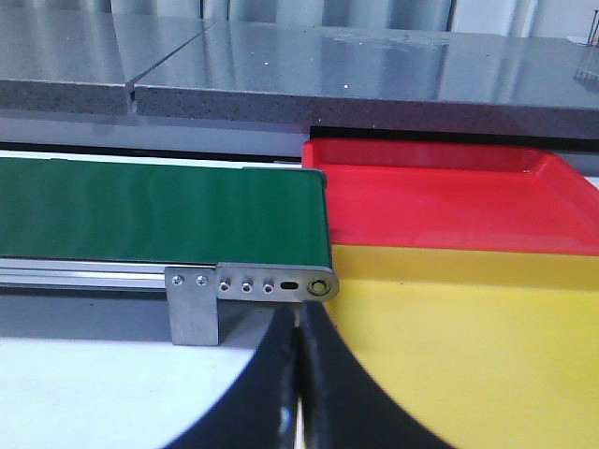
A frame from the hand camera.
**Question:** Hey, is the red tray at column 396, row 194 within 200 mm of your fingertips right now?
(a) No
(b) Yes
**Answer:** a

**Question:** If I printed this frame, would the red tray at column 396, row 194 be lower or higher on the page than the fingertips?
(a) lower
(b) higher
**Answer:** b

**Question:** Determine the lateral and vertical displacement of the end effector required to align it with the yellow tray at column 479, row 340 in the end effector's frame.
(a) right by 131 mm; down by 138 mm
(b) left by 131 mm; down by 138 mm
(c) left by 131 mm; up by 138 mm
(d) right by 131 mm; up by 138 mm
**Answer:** a

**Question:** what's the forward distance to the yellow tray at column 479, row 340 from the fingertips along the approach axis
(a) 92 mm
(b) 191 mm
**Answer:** b

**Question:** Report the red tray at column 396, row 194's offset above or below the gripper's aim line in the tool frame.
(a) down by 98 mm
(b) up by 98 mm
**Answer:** a

